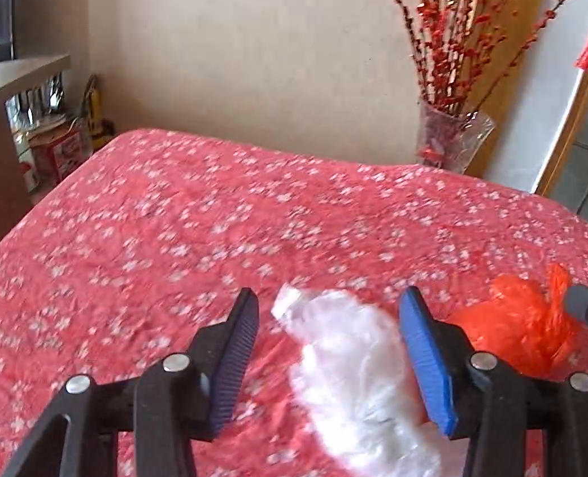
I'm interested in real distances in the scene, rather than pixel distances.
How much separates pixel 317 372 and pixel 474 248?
0.214 meters

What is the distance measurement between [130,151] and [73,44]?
0.830 metres

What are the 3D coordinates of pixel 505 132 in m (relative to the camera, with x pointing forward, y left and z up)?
(0.781, -0.568, 0.283)

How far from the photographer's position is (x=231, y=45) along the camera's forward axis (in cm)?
76.3

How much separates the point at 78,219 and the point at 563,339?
38.2cm

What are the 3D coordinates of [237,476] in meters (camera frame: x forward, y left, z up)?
(0.140, 0.031, -0.117)

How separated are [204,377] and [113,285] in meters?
0.181

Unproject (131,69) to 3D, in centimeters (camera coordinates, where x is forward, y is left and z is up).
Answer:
(83.5, 48.2, 47.0)

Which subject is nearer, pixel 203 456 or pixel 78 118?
pixel 203 456

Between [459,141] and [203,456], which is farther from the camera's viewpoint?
[459,141]

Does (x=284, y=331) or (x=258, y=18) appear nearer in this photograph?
(x=284, y=331)

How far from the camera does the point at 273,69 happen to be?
79.4 centimetres

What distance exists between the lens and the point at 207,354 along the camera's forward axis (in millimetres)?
81

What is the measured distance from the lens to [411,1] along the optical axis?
622mm

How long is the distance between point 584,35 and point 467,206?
77.6cm

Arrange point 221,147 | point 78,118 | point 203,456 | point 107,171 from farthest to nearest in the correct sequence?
point 78,118 → point 221,147 → point 107,171 → point 203,456

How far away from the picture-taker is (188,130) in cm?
93.7

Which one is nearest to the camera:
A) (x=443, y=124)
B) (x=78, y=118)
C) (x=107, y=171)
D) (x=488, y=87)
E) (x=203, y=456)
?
(x=203, y=456)

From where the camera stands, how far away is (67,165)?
0.792 m

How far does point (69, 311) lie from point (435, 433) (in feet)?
0.749

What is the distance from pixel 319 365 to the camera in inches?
5.70

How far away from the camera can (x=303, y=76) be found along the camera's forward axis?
0.794 meters

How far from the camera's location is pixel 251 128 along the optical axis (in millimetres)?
910
